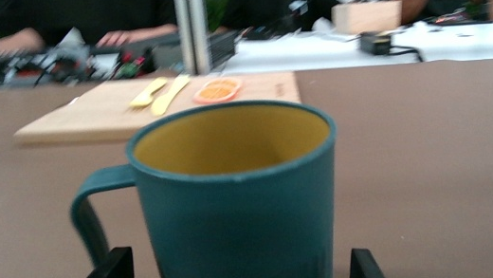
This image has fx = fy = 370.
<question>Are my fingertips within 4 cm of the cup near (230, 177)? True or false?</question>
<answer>false</answer>
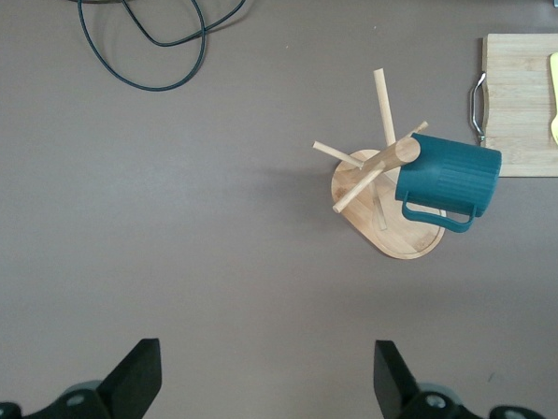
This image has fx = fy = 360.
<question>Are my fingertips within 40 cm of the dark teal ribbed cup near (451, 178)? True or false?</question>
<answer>true</answer>
